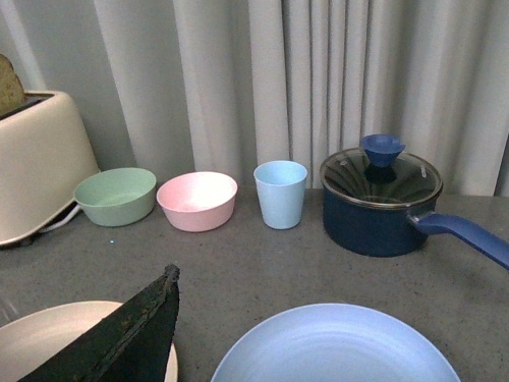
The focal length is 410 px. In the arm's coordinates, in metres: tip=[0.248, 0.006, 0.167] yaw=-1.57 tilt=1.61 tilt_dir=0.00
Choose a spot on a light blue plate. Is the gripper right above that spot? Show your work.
Light blue plate: pixel (335, 374)
Going straight down, the gripper lands: below the image
Error right in the image ≈ 0.009 m
Error up in the image ≈ 0.181 m
Image right, in the arm's axes = (cos(yaw), sin(yaw)) = (cos(-1.57), sin(-1.57)) = (0.001, -1.000)
Image up, in the arm's axes = (-sin(yaw), cos(yaw)) = (1.000, 0.001)
Move = error right × image right + error up × image up = 0.009 × (0.001, -1.000) + 0.181 × (1.000, 0.001) = (0.181, -0.009) m
New position = tip + move = (0.248, 0.006) + (0.181, -0.009) = (0.429, -0.003) m
Length of the move = √(0.181² + (-0.009)²) = 0.181 m
Lined up (within 0.02 m)? 0.181 ≥ 0.02, so no
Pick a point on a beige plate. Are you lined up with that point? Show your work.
Beige plate: pixel (45, 343)
Going straight down, the gripper lands: below the image
Error right in the image ≈ -0.277 m
Error up in the image ≈ 0.205 m
Image right, in the arm's axes = (cos(yaw), sin(yaw)) = (cos(-1.57), sin(-1.57)) = (0.001, -1.000)
Image up, in the arm's axes = (-sin(yaw), cos(yaw)) = (1.000, 0.001)
Move = error right × image right + error up × image up = -0.277 × (0.001, -1.000) + 0.205 × (1.000, 0.001) = (0.205, 0.277) m
New position = tip + move = (0.248, 0.006) + (0.205, 0.277) = (0.453, 0.283) m
Length of the move = √(0.205² + 0.277²) = 0.345 m
Lined up (within 0.02 m)? 0.345 ≥ 0.02, so no
